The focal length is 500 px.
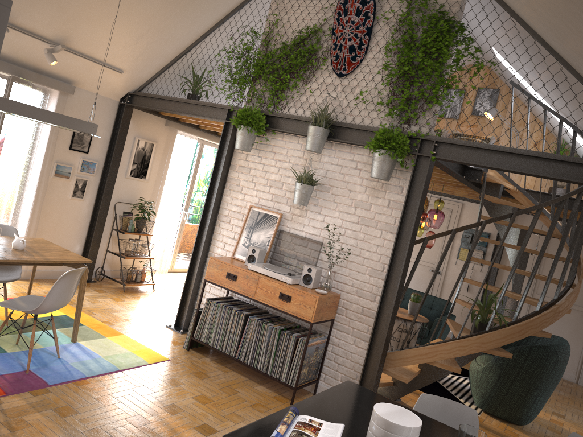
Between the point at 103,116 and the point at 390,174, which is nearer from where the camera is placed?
the point at 390,174

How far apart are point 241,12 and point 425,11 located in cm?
224

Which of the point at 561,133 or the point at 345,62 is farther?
the point at 561,133

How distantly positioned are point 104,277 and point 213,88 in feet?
9.90

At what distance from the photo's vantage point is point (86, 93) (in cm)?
615

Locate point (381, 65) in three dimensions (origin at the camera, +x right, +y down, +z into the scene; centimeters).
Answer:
(85, -124, 476)

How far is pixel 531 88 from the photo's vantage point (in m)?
6.84

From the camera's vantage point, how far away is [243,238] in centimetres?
523

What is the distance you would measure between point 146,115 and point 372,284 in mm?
4123

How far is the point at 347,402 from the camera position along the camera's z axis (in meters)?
2.25

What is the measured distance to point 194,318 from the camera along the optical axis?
5.00 meters

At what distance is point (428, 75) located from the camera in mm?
4432

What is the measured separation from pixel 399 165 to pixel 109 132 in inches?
156

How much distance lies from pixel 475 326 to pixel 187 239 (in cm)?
529

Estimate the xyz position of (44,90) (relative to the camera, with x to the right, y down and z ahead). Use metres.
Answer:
(-2.78, -1.21, 5.68)

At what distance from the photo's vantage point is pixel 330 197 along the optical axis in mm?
4868

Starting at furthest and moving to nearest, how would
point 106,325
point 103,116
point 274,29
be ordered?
point 103,116 → point 274,29 → point 106,325

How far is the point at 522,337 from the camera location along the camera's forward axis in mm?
4278

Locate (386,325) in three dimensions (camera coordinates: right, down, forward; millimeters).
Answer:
(825, 1115, 4388)

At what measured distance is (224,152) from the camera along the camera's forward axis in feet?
18.3

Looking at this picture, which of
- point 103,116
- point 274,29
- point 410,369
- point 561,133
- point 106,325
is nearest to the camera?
point 410,369

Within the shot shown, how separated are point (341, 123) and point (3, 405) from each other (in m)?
3.50
